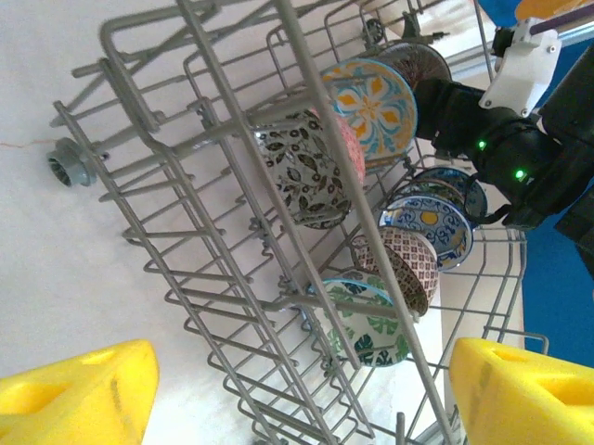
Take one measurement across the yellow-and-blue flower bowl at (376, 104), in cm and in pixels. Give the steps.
Actual size ≈ 11.0 cm
Edge pixels: (350, 60), (405, 152)
Size in pixels = √((405 − 350)² + (152 − 60)²) = 107 px
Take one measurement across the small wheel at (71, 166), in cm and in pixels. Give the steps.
Actual size ≈ 3.2 cm
Edge pixels: (56, 141), (82, 184)
Size in pixels = √((82 − 56)² + (184 − 141)²) = 50 px
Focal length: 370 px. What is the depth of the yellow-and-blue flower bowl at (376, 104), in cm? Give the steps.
Depth = focal length × actual size ÷ size in pixels = 370 × 11.0 ÷ 107 = 38.0 cm
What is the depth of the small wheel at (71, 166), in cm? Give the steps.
Depth = focal length × actual size ÷ size in pixels = 370 × 3.2 ÷ 50 = 23.7 cm
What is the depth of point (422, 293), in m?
0.39
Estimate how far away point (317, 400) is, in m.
0.43
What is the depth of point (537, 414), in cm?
6.1
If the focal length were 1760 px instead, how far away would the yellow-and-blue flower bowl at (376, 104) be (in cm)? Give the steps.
Depth = focal length × actual size ÷ size in pixels = 1760 × 11.0 ÷ 107 = 180.9 cm
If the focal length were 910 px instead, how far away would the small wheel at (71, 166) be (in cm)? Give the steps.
Depth = focal length × actual size ÷ size in pixels = 910 × 3.2 ÷ 50 = 58.2 cm
